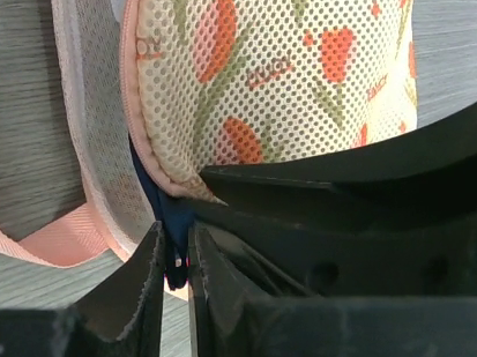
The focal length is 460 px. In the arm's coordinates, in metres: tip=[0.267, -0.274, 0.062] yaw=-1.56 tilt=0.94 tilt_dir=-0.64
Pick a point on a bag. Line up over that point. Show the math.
Bag: pixel (269, 47)
Where the gripper would land: (179, 232)
Error right in the image ≈ 0.047 m
Error up in the image ≈ 0.061 m
Image right, in the arm's axes = (cos(yaw), sin(yaw)) = (cos(-1.56), sin(-1.56)) = (0.011, -1.000)
Image up, in the arm's axes = (-sin(yaw), cos(yaw)) = (1.000, 0.011)
Move = error right × image right + error up × image up = 0.047 × (0.011, -1.000) + 0.061 × (1.000, 0.011) = (0.062, -0.046) m
New position = tip + move = (0.267, -0.274) + (0.062, -0.046) = (0.329, -0.320) m
Distance to move = √(0.062² + (-0.046)²) = 0.077 m
Lined up to begin with (within 0.02 m)? 0.077 ≥ 0.02, so no
